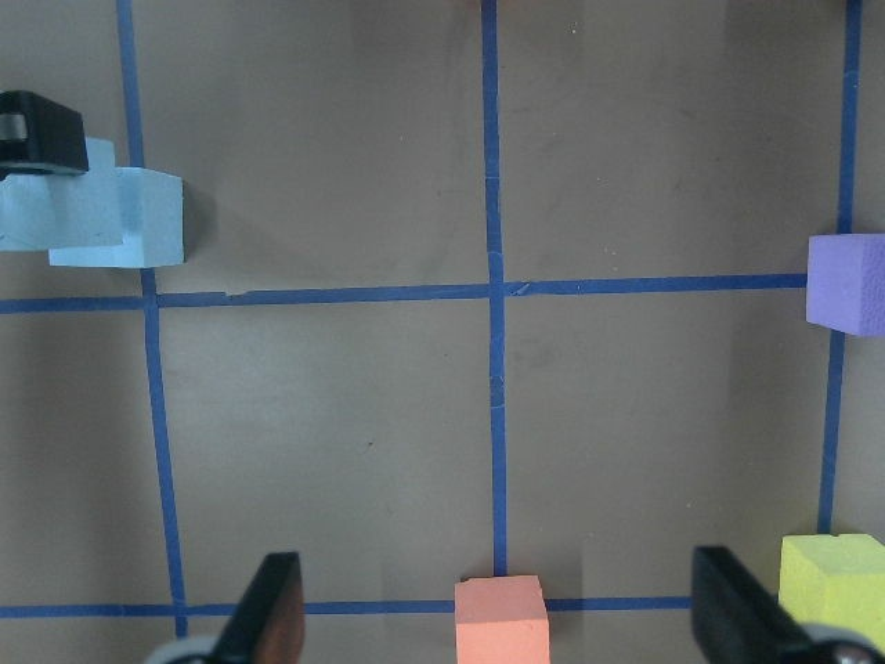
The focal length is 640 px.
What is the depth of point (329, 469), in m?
0.468
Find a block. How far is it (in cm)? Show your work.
Location: (502, 628)
Edges: (457, 623), (546, 619)
Size in pixels = √((546 − 457)² + (623 − 619)²) = 89 px
Physical size ≈ 5.9 cm
Distance = focal length × physical size ÷ size in pixels = 640 × 5.9 ÷ 89 = 42.4 cm
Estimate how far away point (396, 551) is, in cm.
47.5
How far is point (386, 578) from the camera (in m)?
0.478
